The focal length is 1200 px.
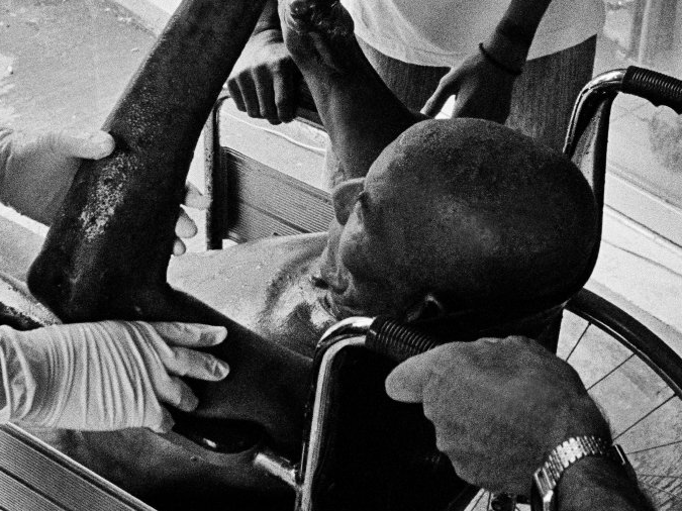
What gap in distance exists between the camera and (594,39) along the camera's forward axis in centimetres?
235

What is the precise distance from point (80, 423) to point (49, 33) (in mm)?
3624

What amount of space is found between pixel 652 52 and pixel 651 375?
879 millimetres

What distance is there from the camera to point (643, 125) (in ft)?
10.8

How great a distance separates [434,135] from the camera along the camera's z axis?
1.35m

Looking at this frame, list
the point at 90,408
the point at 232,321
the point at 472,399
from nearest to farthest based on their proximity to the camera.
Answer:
1. the point at 472,399
2. the point at 90,408
3. the point at 232,321

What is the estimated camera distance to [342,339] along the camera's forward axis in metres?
1.22

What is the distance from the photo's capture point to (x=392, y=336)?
114cm

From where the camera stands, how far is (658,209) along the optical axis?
329cm

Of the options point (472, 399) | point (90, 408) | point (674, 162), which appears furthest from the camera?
point (674, 162)

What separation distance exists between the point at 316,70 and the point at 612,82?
1.40 ft

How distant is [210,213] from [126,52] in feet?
8.48

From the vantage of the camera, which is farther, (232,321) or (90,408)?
(232,321)

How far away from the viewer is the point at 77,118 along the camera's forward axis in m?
4.08

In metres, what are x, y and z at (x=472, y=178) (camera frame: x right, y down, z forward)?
(0.14, -0.08, 1.31)

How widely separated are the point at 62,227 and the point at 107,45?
130 inches

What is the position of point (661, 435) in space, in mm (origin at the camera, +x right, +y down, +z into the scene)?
(715, 402, 2695)

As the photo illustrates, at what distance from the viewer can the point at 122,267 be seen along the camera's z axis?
144 centimetres

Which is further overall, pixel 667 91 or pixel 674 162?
pixel 674 162

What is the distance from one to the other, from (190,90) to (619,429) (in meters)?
1.65

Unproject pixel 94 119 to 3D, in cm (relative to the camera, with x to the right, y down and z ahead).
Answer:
(-83, -46, 405)

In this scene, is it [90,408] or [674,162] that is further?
[674,162]

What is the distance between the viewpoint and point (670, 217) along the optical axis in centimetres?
327
